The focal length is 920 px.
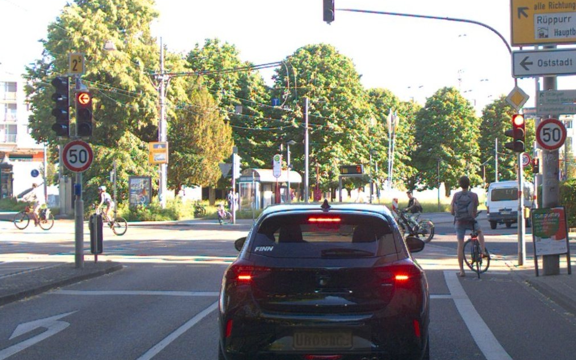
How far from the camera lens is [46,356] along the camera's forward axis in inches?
346

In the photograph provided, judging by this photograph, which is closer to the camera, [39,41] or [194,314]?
[194,314]

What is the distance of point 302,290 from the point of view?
6.95m

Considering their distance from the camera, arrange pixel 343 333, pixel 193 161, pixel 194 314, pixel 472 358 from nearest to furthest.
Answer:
pixel 343 333 → pixel 472 358 → pixel 194 314 → pixel 193 161

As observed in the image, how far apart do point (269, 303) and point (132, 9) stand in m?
57.9

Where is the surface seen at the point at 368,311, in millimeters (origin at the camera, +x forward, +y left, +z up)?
(6893, -607, -945)

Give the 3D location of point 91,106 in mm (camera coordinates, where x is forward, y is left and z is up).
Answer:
(58944, 12303, 4401)

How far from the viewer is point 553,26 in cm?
1721

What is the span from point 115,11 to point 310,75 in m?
19.8

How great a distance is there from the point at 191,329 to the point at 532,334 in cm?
385

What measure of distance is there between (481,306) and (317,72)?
207ft

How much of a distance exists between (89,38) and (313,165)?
24506mm

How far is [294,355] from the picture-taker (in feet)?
22.7

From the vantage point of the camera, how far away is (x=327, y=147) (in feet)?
251

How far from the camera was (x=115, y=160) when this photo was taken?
60008 millimetres

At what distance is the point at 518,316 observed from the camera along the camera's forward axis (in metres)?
11.5

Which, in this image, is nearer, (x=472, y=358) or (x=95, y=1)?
(x=472, y=358)

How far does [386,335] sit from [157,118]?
53.9 meters

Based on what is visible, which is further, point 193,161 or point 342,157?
point 342,157

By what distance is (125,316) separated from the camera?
11724 millimetres

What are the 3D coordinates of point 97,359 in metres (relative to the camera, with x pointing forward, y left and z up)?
(8.74, 1.78, -1.60)

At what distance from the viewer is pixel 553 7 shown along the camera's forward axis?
17.2m

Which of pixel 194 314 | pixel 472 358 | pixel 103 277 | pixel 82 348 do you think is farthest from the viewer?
pixel 103 277
